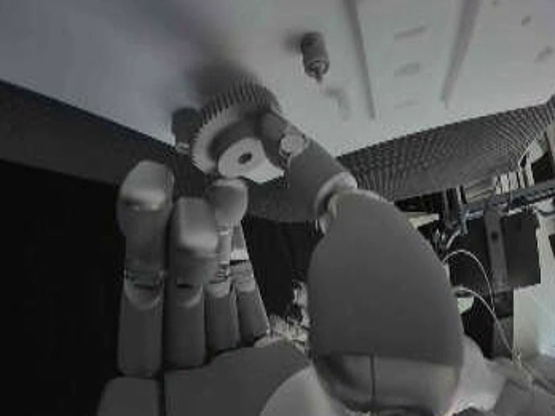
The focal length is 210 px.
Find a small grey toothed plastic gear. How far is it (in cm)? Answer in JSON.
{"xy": [246, 104], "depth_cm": 11.8}
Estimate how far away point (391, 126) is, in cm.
18.4
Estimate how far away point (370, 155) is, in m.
0.256
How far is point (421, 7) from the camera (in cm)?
6.7
